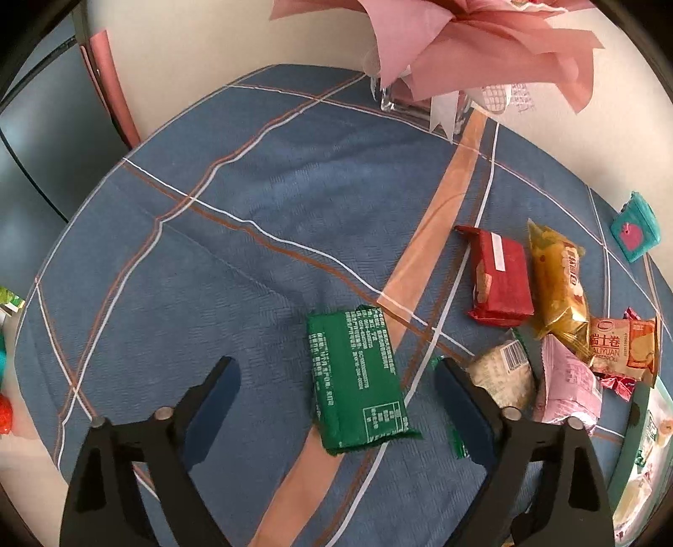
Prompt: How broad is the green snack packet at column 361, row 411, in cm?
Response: 4.0 cm.

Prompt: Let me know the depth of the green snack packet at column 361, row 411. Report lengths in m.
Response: 0.113 m.

